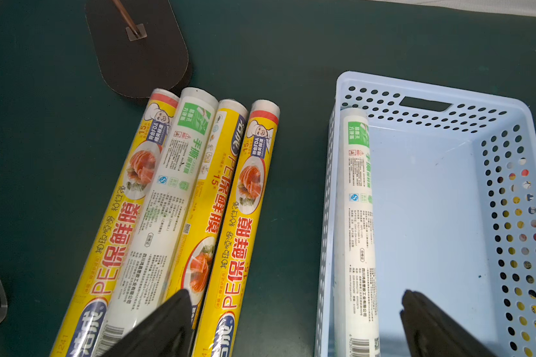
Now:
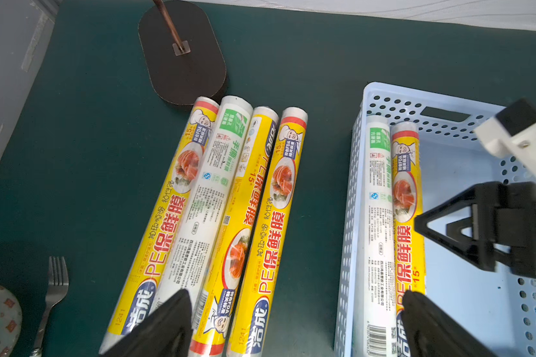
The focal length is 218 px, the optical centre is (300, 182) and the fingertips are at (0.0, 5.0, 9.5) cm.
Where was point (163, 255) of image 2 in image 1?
[114, 270]
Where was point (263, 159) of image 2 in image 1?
[229, 158]
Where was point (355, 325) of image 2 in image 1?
[334, 338]
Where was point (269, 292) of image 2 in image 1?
[234, 306]
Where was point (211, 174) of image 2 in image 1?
[168, 178]
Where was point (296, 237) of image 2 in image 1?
[266, 244]
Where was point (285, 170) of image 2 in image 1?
[253, 171]
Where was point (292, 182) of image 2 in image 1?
[261, 184]
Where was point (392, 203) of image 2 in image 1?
[372, 203]
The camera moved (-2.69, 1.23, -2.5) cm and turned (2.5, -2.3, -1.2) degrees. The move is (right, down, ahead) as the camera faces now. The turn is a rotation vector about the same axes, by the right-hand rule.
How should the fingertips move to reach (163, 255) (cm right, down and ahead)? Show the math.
In image 1: (114, 270)
Lens distortion: small
Without the rotation = (114, 270) rotated by (-2.5, 2.3, 1.2) degrees = (124, 274)
Parallax in x = 124 − 163 = -39 px
Pixels from centre = 124 − 300 = -176 px
Depth = (focal length × move right − pixels from centre × move ahead) / parallax = (218 × (-2.69) − (-176) × (-2.5)) / (-39) = (-586.42 − 440) / (-39) = -1026.42 / (-39) = 26.3 cm
Right of the camera ≈ -16.5 cm
Down from the camera ≈ 8.4 cm
Offset = (right, down, depth) − fingertips = (-16.5, 8.4, 26.3) − (0.0, 5.0, 9.5) = (-16.5, 3.4, 16.8) cm
Would the fingertips close on that exact spot? no
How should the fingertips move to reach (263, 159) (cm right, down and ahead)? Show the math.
In image 1: (229, 158)
Lens distortion: small
Without the rotation = (229, 158) rotated by (-2.5, 2.3, 1.2) degrees = (239, 166)
Parallax in x = 239 − 263 = -24 px
Pixels from centre = 239 − 300 = -61 px
Depth = (focal length × move right − pixels from centre × move ahead) / parallax = (218 × (-2.69) − (-61) × (-2.5)) / (-24) = (-586.42 − 152.5) / (-24) = -738.92 / (-24) = 30.8 cm
Right of the camera ≈ -5.2 cm
Down from the camera ≈ -3.0 cm
Offset = (right, down, depth) − fingertips = (-5.2, -3.0, 30.8) − (0.0, 5.0, 9.5) = (-5.2, -8.0, 21.3) cm
Would the fingertips close on that exact spot? no
